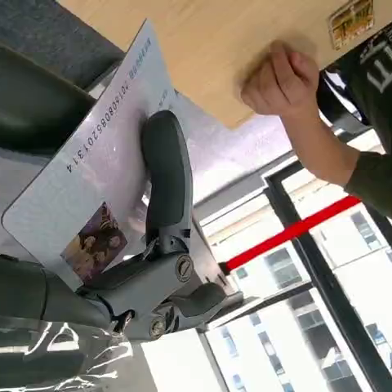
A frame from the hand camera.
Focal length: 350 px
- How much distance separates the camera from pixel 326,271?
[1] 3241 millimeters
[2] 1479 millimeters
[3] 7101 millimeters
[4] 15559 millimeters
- 1
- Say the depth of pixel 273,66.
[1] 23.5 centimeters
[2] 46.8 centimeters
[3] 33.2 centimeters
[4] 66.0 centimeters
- 2
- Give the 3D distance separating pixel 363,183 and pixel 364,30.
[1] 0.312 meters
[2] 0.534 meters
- 1
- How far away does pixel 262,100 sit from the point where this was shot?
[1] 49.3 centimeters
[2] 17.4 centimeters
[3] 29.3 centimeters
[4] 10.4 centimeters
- 1
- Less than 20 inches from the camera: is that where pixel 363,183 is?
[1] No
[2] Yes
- 1
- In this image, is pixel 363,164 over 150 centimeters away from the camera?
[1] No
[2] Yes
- 1
